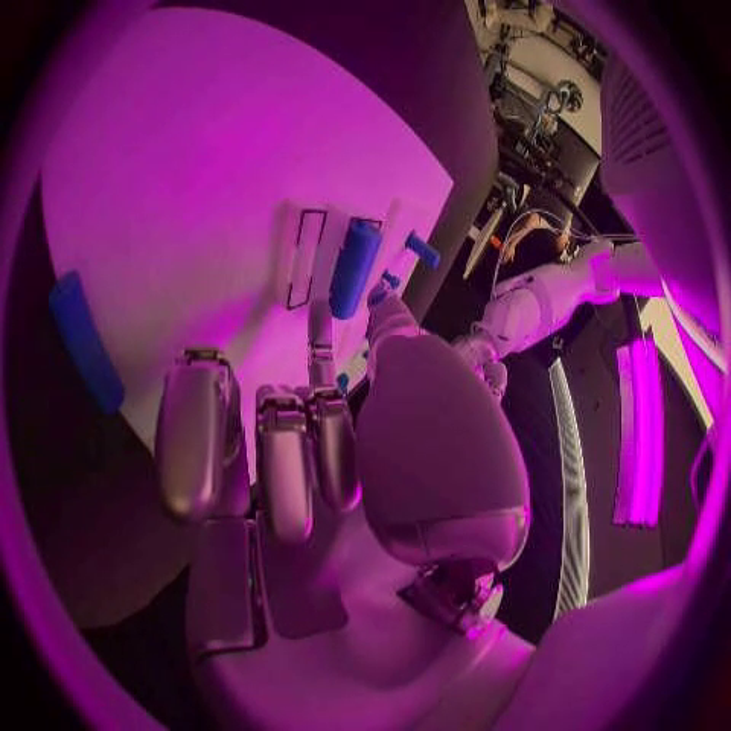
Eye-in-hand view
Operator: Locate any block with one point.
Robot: 352,267
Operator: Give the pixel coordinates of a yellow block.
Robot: This image doesn't seem to have a yellow block in it.
